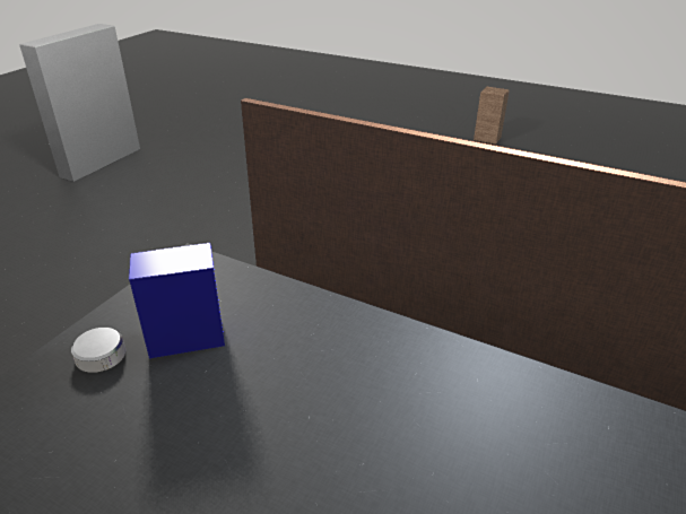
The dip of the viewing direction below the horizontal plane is 34 degrees.
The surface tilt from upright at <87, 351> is 89 degrees.
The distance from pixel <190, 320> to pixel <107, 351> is 15 centimetres.
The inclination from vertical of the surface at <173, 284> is 0 degrees.
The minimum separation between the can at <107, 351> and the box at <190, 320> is 4 centimetres.
